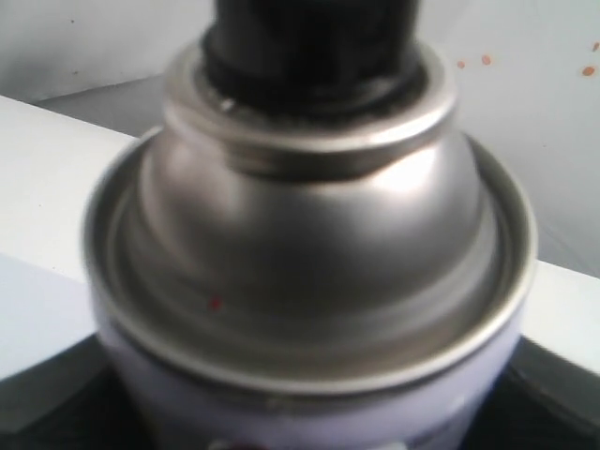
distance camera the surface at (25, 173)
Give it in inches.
Maybe 16.1 inches.
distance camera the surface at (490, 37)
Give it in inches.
Maybe 15.5 inches.
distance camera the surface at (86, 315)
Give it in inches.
Maybe 11.5 inches.
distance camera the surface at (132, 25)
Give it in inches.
Maybe 19.9 inches.
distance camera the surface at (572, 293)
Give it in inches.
Maybe 14.6 inches.
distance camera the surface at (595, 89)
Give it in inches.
Maybe 15.2 inches.
